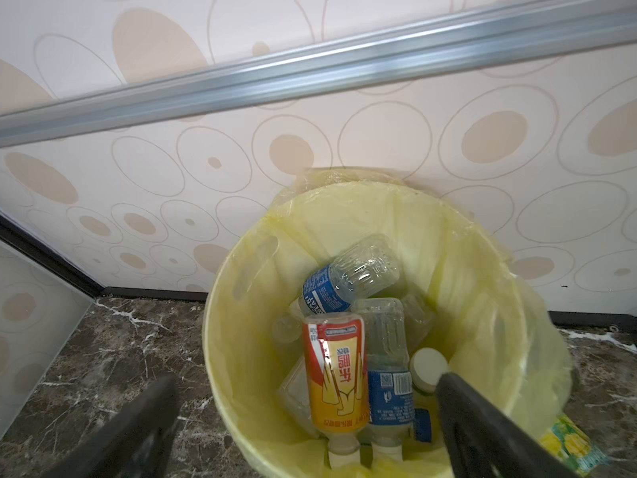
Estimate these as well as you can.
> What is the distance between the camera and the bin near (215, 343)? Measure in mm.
Approximately 233 millimeters
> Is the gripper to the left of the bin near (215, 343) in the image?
No
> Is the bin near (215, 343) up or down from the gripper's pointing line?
Down
